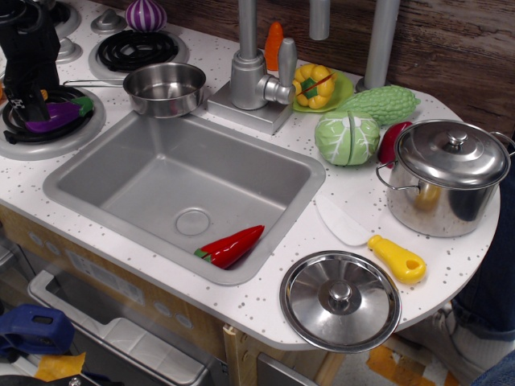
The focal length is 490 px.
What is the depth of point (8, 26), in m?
0.444
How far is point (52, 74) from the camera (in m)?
0.538
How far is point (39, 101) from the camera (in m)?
0.482
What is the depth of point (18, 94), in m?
0.463
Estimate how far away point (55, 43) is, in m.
0.480
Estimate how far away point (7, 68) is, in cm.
46.5
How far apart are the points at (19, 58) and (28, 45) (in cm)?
1.9
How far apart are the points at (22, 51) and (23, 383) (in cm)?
32.7
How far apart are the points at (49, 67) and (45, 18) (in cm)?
8.4
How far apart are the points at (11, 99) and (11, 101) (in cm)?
0.3
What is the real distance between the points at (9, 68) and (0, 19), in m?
0.047
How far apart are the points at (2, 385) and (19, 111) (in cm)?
31.0
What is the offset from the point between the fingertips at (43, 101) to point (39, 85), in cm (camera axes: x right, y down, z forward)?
-1.2, -2.1, 1.7
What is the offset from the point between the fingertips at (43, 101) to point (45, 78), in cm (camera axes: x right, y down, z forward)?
-0.3, -2.8, 1.0
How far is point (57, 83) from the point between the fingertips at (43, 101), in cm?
3.0
